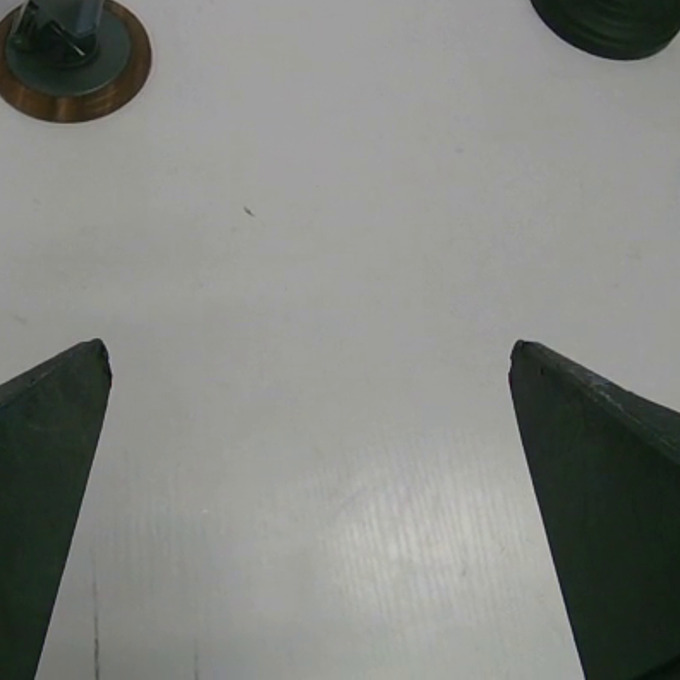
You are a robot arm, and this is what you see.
Q: lateral offset of the small round brown-rimmed disc from the gripper fingers? Round it. Say it as you would aloud.
A: left: fifteen centimetres
Q: Distance the end effector must still advance to come level with the small round brown-rimmed disc? Round it. Say it as you would aloud.
A: twenty-three centimetres
